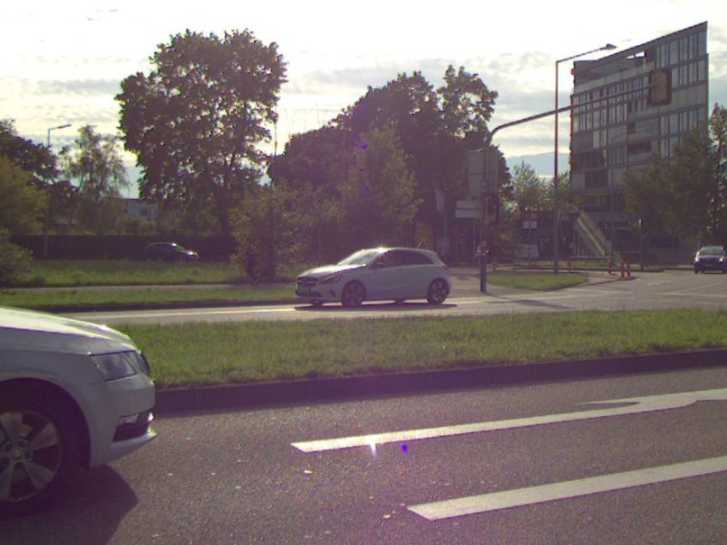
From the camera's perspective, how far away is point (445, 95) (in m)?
70.9

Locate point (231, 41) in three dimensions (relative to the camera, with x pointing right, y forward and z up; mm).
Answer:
(-11520, 76934, 19492)

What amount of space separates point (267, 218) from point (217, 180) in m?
48.5

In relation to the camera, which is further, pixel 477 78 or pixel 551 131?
pixel 477 78

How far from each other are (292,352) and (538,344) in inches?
108

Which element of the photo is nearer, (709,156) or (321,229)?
(321,229)

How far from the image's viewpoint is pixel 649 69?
24408mm

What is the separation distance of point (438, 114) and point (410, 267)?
163 ft

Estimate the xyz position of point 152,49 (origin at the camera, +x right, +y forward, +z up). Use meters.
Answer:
(-18.21, 75.89, 18.48)

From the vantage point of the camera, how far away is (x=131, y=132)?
77.0 m

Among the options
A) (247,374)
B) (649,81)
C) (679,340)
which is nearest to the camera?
(247,374)

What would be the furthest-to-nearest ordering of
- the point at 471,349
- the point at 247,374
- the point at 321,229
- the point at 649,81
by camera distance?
the point at 321,229 → the point at 649,81 → the point at 471,349 → the point at 247,374

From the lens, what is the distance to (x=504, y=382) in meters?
8.31

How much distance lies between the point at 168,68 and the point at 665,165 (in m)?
43.8

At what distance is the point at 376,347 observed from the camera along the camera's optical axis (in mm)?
9163

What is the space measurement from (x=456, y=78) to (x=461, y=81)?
0.55 metres

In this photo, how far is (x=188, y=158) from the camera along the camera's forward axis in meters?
74.6

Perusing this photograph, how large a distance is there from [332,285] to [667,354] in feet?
41.8

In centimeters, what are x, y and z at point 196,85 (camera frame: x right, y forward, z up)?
(-1410, 7465, 1534)

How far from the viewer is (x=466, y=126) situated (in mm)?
68510

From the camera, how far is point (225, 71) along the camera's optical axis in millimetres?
77726

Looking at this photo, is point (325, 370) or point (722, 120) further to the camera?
point (722, 120)

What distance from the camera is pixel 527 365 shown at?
29.4ft
